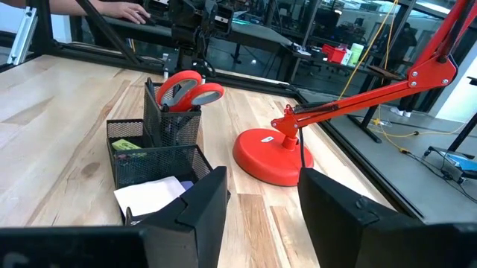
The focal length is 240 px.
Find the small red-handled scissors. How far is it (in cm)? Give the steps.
Position in the image: (196, 94)
Edges: (181, 71), (193, 105)
Size in the image = sqrt((193 - 181)**2 + (105 - 71)**2) = 36 px
True size ~ 4.6 cm
Depth = focal length * true size / size in the image = 240 * 4.6 / 36 = 30.7 cm
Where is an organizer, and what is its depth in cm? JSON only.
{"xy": [171, 126], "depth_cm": 31.2}
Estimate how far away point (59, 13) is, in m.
0.609
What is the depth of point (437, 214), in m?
2.138
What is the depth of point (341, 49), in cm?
264.6
